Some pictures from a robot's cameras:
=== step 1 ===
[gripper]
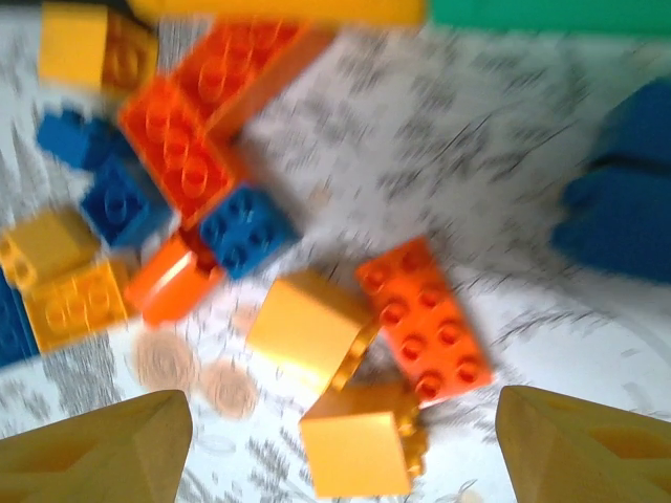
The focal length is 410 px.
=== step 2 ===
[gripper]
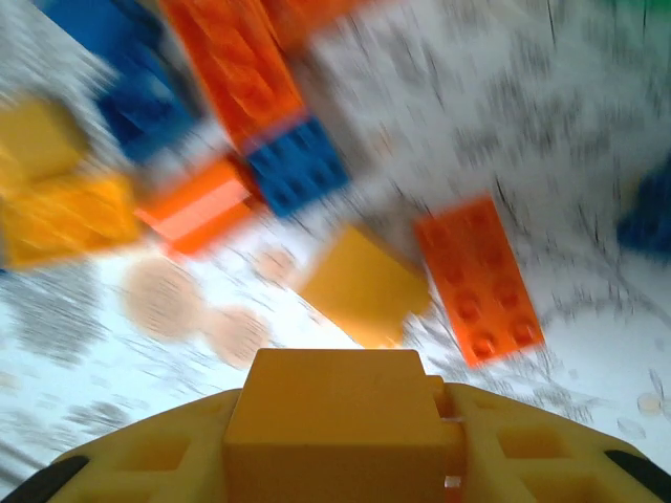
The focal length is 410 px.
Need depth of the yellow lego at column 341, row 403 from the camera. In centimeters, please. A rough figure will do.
8 cm
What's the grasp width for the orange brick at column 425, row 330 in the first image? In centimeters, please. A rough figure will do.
3 cm
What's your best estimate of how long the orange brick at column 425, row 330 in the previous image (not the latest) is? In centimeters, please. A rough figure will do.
6 cm
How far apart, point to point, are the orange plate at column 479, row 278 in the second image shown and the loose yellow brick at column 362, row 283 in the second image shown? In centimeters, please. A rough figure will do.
5 cm
